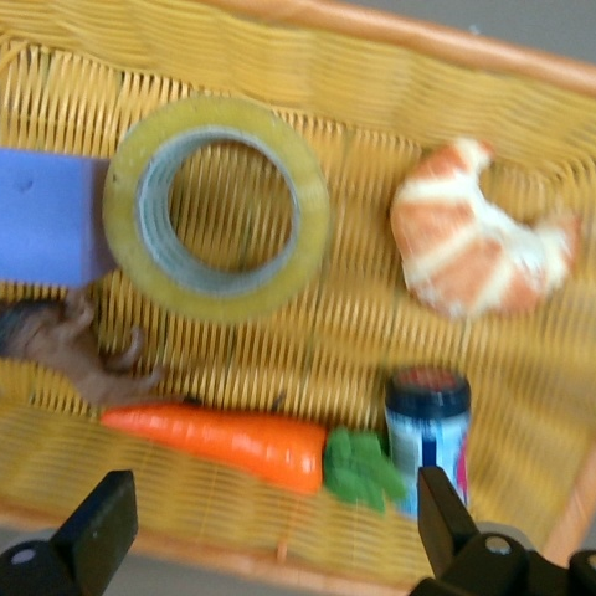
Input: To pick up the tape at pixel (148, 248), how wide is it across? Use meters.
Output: 0.111 meters
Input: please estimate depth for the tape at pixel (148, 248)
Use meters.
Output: 0.242 meters
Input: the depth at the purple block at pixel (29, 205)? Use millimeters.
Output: 225 millimeters
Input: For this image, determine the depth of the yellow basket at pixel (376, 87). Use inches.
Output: 9.1 inches
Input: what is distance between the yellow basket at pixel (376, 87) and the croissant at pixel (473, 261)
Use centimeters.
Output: 9.7 centimeters
